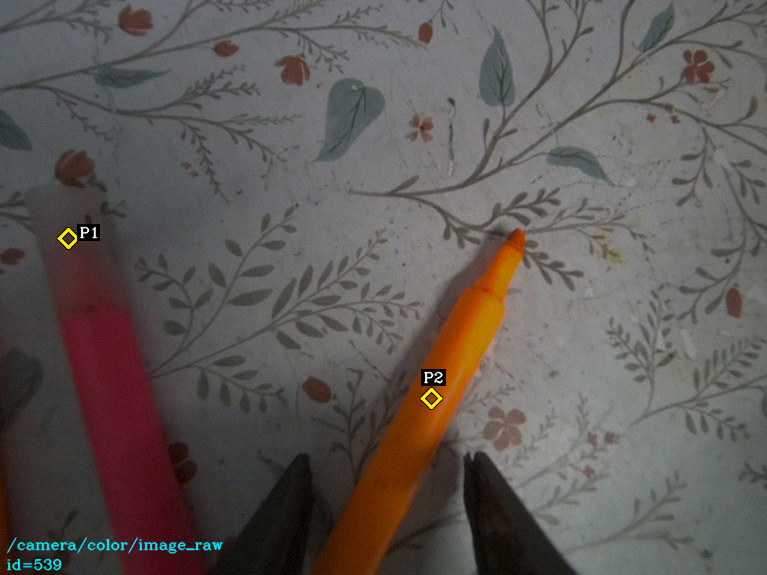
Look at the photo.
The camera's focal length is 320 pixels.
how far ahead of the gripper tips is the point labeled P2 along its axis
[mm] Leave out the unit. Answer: 9
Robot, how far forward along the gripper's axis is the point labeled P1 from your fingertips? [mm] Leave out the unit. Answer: 27
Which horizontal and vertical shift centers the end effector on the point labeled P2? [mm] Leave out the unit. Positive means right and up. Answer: 13, 19
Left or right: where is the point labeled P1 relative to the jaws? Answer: left
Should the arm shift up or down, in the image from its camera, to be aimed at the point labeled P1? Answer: up
